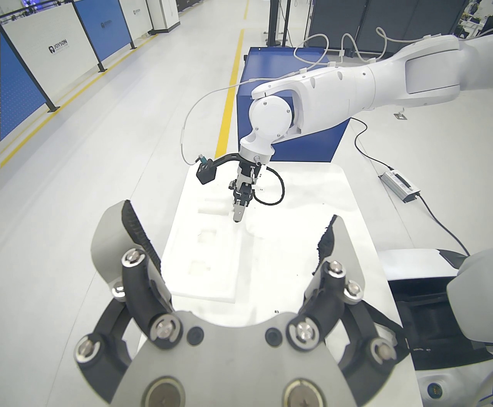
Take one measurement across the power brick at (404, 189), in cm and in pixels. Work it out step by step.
Physical size ≈ 29.1 cm
Edges: (386, 171), (415, 199)
Size in pixels = √((415 − 386)² + (199 − 171)²) = 40 px
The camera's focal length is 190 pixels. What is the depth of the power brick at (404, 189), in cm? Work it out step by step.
Distance from the camera = focal length × physical size / size in pixels = 190 × 29.1 / 40 = 138.2 cm
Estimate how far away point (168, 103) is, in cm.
231.3
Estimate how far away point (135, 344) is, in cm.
88.3
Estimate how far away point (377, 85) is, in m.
0.30
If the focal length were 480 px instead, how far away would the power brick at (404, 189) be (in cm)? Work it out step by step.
Distance from the camera = focal length × physical size / size in pixels = 480 × 29.1 / 40 = 349.2 cm
